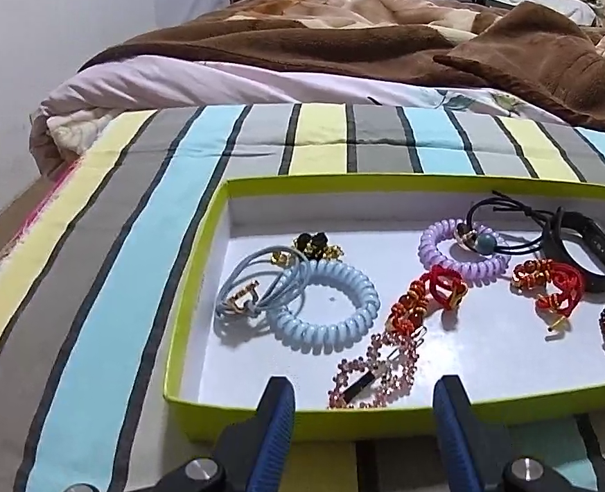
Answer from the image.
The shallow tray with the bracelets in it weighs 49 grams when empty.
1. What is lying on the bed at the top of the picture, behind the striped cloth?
It is a rumpled blanket, with some other bedding under it.
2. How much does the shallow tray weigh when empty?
49 grams
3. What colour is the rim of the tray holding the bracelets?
Yellow-green
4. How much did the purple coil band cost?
I can't tell its price from the photo.
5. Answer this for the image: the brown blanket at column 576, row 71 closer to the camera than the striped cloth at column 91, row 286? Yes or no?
No.
